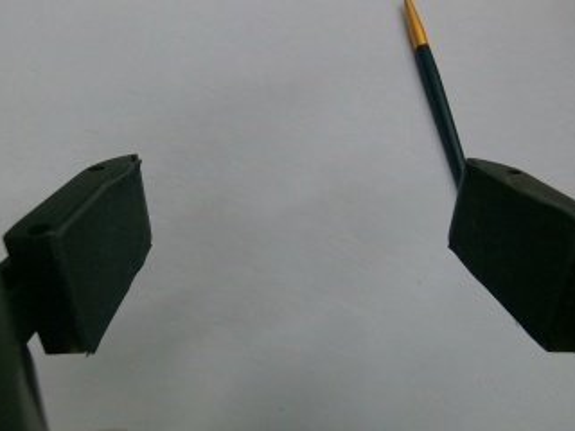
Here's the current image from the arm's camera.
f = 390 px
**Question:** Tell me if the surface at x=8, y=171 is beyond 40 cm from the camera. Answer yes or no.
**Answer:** No

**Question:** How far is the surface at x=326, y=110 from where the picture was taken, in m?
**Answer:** ~0.187 m

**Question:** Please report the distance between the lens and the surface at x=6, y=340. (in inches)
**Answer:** ~2.0 in

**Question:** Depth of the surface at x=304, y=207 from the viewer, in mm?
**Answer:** ~165 mm

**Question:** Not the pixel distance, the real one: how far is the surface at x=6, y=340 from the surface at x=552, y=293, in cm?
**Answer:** ~9.2 cm

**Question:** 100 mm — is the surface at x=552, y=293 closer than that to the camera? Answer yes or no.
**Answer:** Yes

